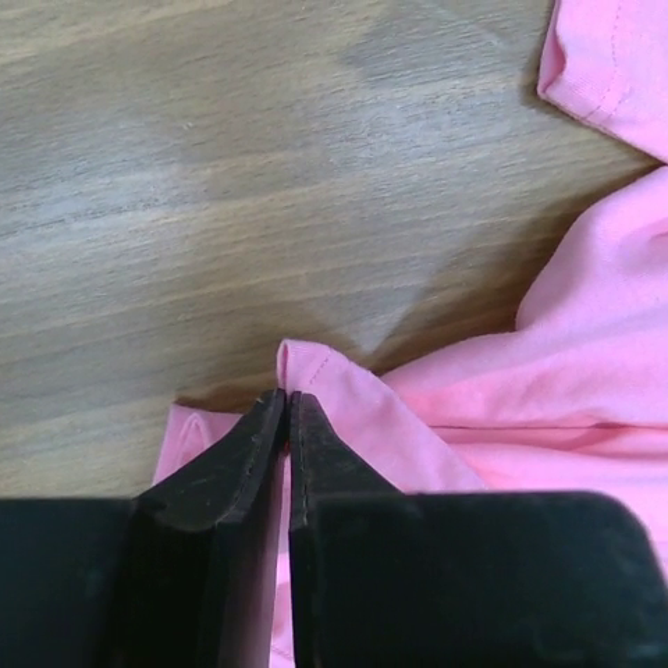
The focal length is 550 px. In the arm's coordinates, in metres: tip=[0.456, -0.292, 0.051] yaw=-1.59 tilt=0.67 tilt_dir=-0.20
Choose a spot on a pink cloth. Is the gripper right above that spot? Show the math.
Pink cloth: pixel (614, 393)
Going straight down, the gripper lands at: (281, 378)
Error right in the picture ~ 0.101 m
Error up in the picture ~ -0.005 m
Picture right, in the arm's axes = (cos(yaw), sin(yaw)) = (cos(-1.59), sin(-1.59)) = (-0.019, -1.000)
Picture up, in the arm's axes = (-sin(yaw), cos(yaw)) = (1.000, -0.019)
Move = error right * picture right + error up * picture up = 0.101 * (-0.019, -1.000) + (-0.005) * (1.000, -0.019) = (-0.007, -0.101) m
Target = tip + move = (0.456, -0.292) + (-0.007, -0.101) = (0.449, -0.393) m
Distance to move = sqrt((-0.007)**2 + (-0.101)**2) = 0.101 m
Lined up (within 0.02 m)? 0.101 >= 0.02, so no
